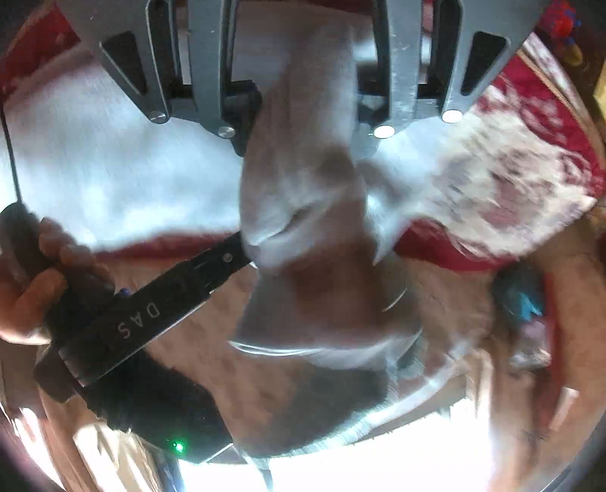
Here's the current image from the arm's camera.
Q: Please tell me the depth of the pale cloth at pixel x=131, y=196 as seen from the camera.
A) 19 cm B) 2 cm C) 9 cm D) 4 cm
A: A
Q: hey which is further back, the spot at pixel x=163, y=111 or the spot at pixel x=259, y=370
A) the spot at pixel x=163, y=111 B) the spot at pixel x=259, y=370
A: B
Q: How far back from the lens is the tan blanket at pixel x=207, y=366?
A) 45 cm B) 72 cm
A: A
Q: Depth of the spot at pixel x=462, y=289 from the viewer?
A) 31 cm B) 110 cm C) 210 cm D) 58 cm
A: D
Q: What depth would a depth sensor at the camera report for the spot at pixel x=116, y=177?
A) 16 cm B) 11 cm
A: A
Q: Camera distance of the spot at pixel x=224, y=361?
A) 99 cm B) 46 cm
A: B
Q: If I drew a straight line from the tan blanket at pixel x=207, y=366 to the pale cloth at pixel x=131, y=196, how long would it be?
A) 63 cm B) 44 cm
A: B
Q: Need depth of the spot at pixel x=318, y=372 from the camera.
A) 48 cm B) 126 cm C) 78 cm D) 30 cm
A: A
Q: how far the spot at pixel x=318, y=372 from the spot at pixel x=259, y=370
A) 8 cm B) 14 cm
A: B
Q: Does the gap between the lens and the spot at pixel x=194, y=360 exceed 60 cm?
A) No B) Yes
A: A
